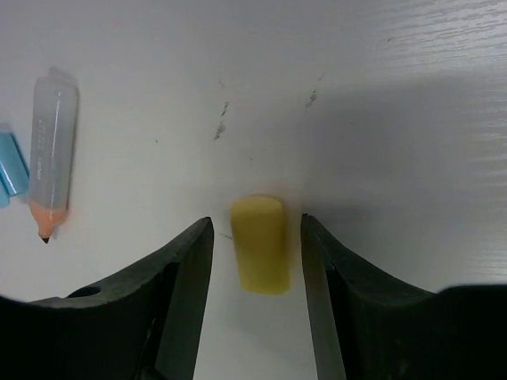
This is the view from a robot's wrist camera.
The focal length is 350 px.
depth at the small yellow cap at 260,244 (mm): 147
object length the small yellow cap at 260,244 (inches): 1.7
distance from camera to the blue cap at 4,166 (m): 0.213
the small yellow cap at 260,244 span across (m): 0.024
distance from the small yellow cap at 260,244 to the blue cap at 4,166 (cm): 17.5
